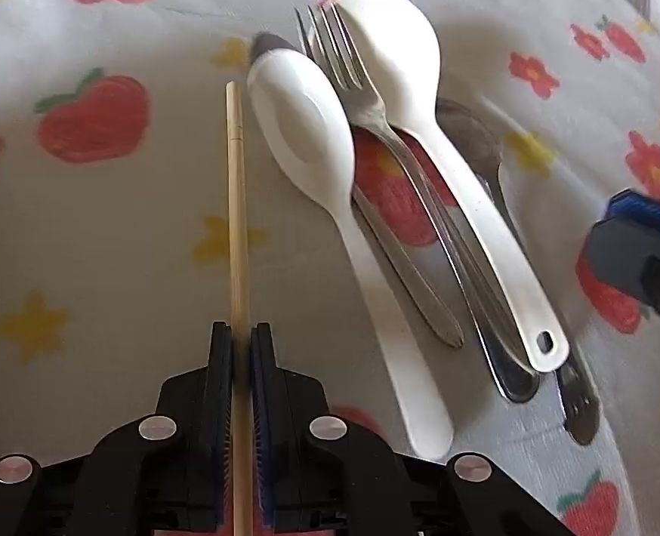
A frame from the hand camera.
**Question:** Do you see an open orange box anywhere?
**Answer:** No.

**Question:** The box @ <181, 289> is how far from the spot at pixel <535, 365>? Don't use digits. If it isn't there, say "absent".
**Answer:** absent

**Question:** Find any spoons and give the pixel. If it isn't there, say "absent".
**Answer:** <404, 55>

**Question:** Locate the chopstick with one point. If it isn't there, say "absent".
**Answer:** <237, 192>

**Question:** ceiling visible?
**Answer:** No.

